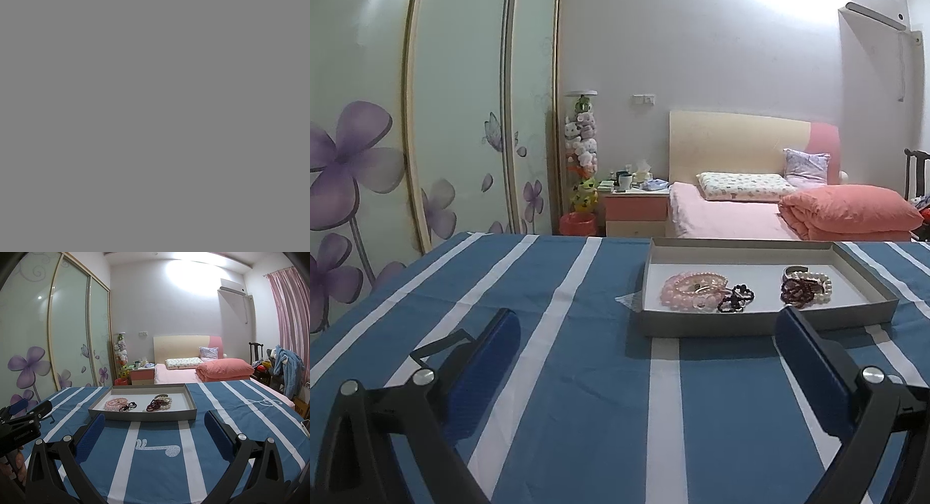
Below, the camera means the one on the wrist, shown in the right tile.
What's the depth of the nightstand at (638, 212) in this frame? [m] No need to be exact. approximately 2.13 m
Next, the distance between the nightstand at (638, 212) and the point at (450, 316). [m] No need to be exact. approximately 1.85 m
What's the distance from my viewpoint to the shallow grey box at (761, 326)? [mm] approximately 294 mm
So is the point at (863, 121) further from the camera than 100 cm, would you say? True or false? true
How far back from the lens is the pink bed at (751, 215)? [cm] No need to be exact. approximately 162 cm
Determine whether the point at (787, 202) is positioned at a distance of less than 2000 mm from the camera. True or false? true
